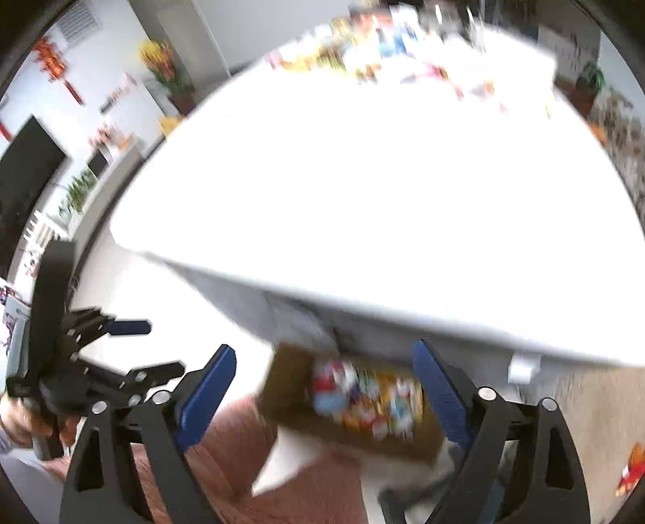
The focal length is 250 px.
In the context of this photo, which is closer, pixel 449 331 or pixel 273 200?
pixel 449 331

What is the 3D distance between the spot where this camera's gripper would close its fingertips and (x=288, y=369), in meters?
0.510

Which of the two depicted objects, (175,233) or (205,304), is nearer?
(175,233)

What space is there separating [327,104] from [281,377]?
572 mm

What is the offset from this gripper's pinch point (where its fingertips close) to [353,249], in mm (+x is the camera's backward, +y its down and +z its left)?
(-48, -58, -19)

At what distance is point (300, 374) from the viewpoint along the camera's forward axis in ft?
2.251

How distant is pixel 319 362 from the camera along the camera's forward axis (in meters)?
0.752

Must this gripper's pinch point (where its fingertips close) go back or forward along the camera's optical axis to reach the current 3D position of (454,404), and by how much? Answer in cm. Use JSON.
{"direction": "back", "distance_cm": 5.9}

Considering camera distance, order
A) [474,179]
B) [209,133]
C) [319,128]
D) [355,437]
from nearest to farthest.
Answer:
[474,179] < [319,128] < [209,133] < [355,437]

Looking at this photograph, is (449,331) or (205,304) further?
(205,304)

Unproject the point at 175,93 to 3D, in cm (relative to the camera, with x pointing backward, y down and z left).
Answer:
(-174.1, -202.3, 162.8)

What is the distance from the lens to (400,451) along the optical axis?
1.629ft

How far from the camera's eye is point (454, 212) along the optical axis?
0.173 meters

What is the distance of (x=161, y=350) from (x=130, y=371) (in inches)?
45.66

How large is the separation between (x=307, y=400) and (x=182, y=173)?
69.0 cm

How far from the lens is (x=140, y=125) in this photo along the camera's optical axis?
163.1cm

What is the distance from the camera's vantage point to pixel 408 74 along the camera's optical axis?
0.281m

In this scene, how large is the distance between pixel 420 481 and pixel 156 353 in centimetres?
131.6

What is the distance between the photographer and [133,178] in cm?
184.1

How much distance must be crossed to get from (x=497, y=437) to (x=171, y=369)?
0.703ft

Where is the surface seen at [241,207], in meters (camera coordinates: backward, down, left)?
(-0.219, -0.069, 0.080)

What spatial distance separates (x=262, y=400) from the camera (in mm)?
493

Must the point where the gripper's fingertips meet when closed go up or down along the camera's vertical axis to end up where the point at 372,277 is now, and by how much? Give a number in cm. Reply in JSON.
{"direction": "up", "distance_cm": 3.8}

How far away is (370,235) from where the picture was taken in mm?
179

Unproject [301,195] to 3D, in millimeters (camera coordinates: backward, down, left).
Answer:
(-209, -74, 21)

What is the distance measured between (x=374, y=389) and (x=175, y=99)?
3129mm

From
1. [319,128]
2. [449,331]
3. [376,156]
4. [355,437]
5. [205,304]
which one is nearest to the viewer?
[449,331]
